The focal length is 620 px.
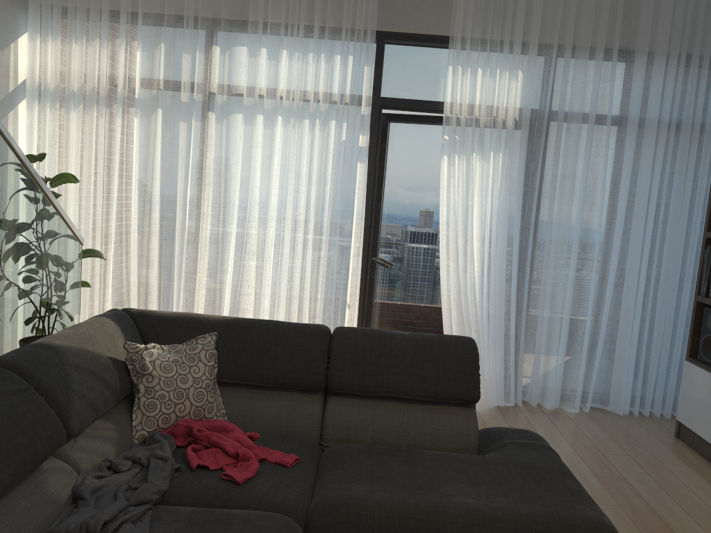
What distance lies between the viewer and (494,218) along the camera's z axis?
406 cm

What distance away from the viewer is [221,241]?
425 cm

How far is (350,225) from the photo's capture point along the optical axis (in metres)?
4.28

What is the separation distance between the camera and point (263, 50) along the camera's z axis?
4185 mm

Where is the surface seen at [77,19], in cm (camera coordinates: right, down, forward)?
(-182, -162, 404)

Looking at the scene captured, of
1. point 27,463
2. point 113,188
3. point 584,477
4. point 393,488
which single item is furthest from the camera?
point 113,188

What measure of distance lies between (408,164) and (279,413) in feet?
8.32

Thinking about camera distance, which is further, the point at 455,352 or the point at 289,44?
the point at 289,44

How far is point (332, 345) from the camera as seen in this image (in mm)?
2656

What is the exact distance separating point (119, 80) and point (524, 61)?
2672mm

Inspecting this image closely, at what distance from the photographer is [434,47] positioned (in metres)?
4.31

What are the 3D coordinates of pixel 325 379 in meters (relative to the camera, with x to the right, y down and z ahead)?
(-0.12, 0.48, 2.59)

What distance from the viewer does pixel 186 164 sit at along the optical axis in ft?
13.5

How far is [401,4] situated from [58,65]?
232cm

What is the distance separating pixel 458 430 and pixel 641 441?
74.6 inches

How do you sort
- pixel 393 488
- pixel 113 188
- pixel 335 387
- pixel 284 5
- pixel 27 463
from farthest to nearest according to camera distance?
pixel 113 188
pixel 284 5
pixel 335 387
pixel 393 488
pixel 27 463

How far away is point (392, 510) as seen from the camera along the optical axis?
1893 millimetres

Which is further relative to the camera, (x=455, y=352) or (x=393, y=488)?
(x=455, y=352)

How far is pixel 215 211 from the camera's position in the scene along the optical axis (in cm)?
414

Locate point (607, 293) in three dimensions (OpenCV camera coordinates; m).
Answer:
(1.70, 0.18, 4.15)

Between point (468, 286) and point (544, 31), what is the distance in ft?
5.64

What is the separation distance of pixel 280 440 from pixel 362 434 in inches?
13.8

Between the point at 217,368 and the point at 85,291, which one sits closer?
the point at 217,368
